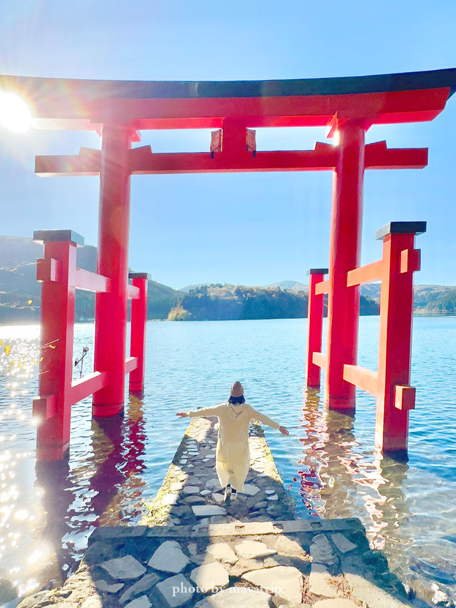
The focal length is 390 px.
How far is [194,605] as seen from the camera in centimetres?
316

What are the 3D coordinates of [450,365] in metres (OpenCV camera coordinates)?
(13.72, 3.75, 24.03)

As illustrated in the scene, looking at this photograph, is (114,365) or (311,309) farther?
(311,309)

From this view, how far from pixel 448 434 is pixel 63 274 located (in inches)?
379

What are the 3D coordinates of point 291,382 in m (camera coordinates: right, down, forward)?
(2.82, 3.50, 17.47)

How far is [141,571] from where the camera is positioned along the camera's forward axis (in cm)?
358

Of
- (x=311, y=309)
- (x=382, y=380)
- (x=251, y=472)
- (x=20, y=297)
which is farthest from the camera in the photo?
(x=20, y=297)

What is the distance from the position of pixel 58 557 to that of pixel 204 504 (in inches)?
71.3

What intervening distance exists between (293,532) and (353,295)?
7.16 m

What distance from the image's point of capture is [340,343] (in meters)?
10.4

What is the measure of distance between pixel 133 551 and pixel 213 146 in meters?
9.22

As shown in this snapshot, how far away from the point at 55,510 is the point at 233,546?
119 inches

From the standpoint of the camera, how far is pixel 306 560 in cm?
373

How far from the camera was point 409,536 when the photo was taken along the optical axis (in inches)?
190

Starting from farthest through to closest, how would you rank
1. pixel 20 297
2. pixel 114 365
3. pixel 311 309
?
pixel 20 297, pixel 311 309, pixel 114 365

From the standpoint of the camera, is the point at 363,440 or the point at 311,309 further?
the point at 311,309

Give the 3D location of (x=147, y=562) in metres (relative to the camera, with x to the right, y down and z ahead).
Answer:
(-0.77, 2.47, 3.73)

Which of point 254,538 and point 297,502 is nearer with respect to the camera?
point 254,538

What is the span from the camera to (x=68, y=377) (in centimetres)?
717

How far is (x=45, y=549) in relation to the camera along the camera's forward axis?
453 centimetres

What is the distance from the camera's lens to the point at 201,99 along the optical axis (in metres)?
9.70

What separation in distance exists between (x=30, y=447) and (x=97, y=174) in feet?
23.0

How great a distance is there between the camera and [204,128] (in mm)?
10570
